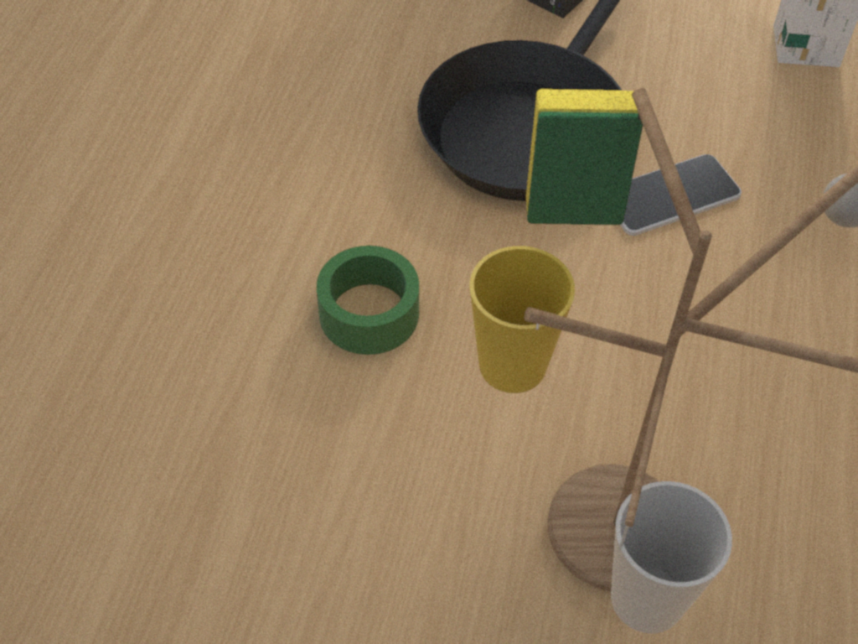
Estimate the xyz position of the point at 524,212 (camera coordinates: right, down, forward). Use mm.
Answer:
(105, -120, 1301)

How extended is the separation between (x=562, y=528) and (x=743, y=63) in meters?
0.690

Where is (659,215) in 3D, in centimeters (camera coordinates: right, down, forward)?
(25.1, -11.6, 128.9)

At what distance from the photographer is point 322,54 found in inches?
57.06

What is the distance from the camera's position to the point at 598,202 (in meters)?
0.865

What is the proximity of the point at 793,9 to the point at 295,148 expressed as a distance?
23.95 inches

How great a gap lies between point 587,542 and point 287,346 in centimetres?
35.9

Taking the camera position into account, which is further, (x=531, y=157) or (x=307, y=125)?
(x=307, y=125)

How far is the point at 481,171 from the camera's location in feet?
4.367

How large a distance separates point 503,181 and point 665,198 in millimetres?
179

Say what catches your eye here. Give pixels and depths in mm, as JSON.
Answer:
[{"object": "cup", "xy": [668, 551], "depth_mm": 860}]

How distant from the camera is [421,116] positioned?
1.328 meters

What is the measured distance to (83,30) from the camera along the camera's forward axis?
1.471 metres

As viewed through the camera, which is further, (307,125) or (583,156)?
(307,125)

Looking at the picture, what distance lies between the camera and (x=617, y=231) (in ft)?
4.218

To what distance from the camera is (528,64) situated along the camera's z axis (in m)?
1.411

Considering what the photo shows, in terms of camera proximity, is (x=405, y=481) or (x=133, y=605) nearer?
(x=133, y=605)

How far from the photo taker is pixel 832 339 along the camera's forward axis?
120.4 centimetres
